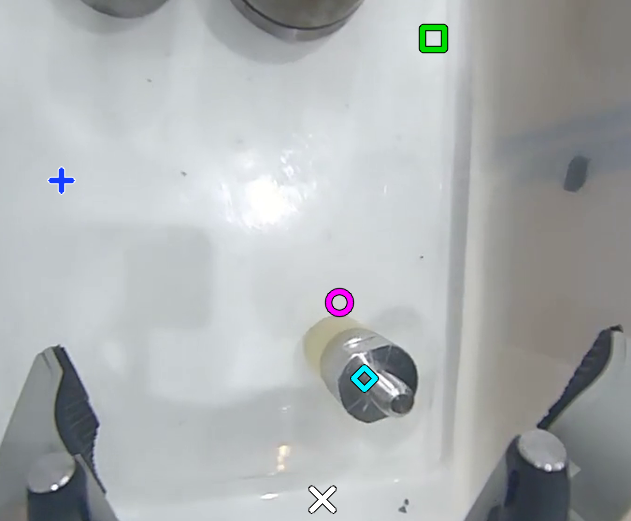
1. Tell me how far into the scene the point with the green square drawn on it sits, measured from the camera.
approximately 17.5 centimetres
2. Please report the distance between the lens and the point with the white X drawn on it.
approximately 17.9 centimetres
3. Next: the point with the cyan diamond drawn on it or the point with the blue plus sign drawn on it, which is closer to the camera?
the point with the cyan diamond drawn on it
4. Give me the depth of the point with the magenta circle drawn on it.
approximately 17.4 centimetres
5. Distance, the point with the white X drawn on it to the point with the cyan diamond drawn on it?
approximately 8.8 centimetres
